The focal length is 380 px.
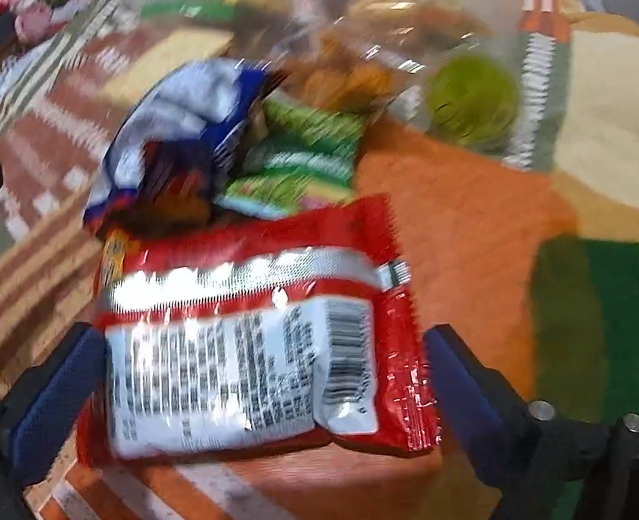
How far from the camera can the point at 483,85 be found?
0.149 metres

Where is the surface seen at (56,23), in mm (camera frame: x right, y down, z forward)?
(-702, -644, 716)

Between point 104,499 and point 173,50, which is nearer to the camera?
point 104,499

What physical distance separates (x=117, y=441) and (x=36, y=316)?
83 mm

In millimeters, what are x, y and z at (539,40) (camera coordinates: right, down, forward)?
(154, -138, 195)

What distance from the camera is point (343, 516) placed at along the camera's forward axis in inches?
3.65

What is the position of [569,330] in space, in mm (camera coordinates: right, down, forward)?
(91, 27, 116)

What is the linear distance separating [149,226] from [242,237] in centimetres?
3.8

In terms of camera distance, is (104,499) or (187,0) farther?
(187,0)

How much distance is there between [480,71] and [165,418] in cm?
17.6

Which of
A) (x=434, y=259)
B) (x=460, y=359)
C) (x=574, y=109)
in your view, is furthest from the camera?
(x=574, y=109)

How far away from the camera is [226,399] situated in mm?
86

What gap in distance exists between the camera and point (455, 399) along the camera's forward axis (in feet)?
0.272

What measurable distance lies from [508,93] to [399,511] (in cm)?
16.5

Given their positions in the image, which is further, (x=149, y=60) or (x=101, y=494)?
(x=149, y=60)

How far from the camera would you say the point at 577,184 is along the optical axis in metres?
0.156

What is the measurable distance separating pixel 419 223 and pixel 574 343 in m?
0.077

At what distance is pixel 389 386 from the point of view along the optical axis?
93 millimetres

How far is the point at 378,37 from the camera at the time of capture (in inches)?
7.10

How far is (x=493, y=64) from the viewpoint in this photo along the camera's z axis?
14.2cm

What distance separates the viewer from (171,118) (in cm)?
11.5

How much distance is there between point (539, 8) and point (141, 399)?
1.731ft

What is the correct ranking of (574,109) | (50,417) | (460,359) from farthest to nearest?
1. (574,109)
2. (460,359)
3. (50,417)
